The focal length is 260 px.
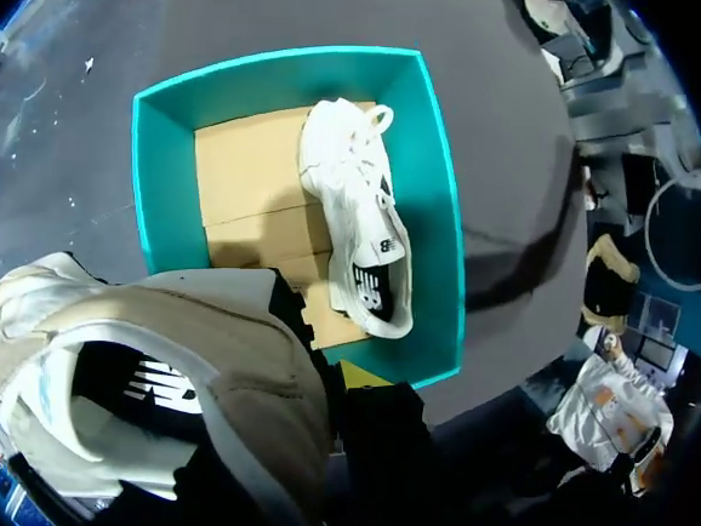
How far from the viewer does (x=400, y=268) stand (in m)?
0.29

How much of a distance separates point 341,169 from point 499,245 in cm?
33.6

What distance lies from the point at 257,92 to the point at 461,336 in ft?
1.18

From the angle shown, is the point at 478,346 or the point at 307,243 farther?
the point at 478,346

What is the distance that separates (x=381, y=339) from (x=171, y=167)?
36.4cm

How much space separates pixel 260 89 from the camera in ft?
0.75

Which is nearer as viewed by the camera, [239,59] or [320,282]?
[239,59]

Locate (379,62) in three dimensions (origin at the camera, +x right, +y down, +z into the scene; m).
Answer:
(0.036, -0.215, 0.213)

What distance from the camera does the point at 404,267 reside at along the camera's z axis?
0.907 ft

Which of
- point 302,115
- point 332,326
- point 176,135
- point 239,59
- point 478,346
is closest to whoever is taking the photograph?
point 239,59

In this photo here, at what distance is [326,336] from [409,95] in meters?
0.34

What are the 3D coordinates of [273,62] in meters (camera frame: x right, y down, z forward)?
(-0.068, -0.193, 0.182)

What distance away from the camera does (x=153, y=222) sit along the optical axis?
7.33 inches

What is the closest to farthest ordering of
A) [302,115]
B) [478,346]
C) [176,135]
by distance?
[176,135] < [302,115] < [478,346]

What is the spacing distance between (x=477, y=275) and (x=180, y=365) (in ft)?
1.48

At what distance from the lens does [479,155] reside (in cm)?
38.3

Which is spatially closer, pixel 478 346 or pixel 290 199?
pixel 290 199

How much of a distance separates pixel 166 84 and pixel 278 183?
19.5 centimetres

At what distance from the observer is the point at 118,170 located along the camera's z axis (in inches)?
10.17

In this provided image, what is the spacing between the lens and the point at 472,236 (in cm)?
40.2

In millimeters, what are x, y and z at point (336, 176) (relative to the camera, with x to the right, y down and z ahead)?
(-13, -89, 252)

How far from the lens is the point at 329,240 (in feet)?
1.13

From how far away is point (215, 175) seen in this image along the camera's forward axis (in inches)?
11.62
